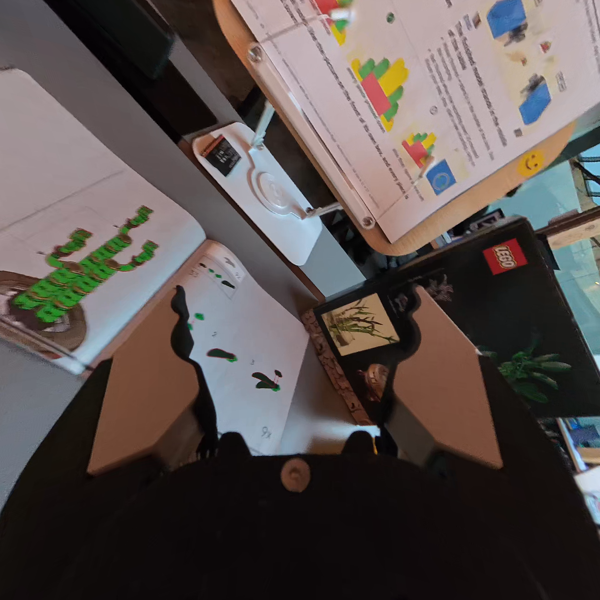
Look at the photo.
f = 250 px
Operator: Could you tell me how far apart the point at [397, 377] and the counter at [65, 65] really are?
Robot: 395 millimetres
Operator: What's the distance to the point at [351, 363] from the camera position?
Robot: 343 millimetres
Operator: I want to know how far the counter at [65, 65] is from the camera.
Robot: 243 millimetres
Operator: Which is at a greater distance from the camera, the point at [493, 30] or the point at [199, 79]?
Robot: the point at [199, 79]
Operator: Tell me the distance between the point at [351, 363] and the point at [199, 79].
Robot: 481 millimetres
Operator: In the actual world, the point at [530, 283] is how far from the point at [155, 172]?
Robot: 383 millimetres
Operator: The point at [164, 221] to the point at [493, 30], how far?
Robot: 348 millimetres
